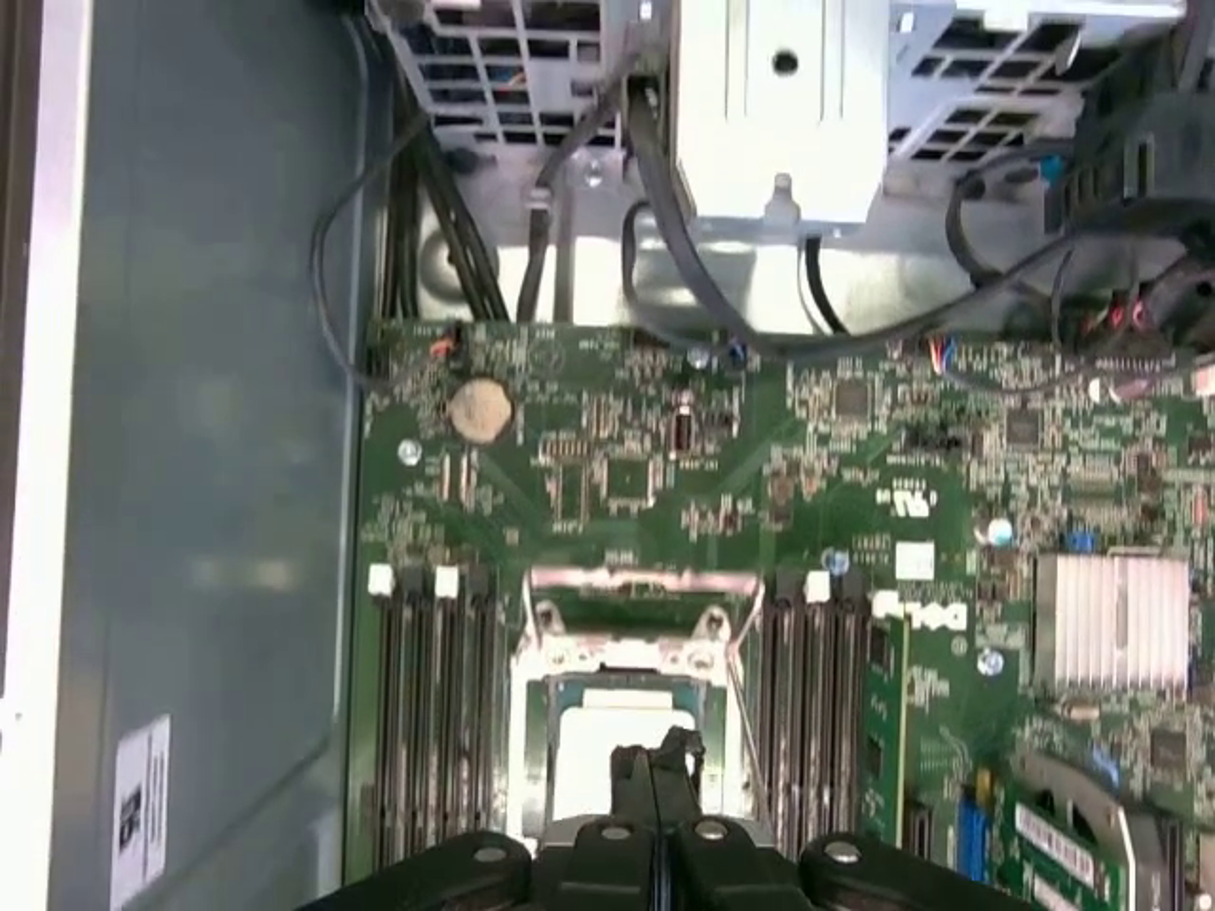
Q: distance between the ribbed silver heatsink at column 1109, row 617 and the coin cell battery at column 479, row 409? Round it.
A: 22 centimetres
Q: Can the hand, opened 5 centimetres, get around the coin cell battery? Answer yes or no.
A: Yes
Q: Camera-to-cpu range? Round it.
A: 24 centimetres
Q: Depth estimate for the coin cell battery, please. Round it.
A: 25 centimetres
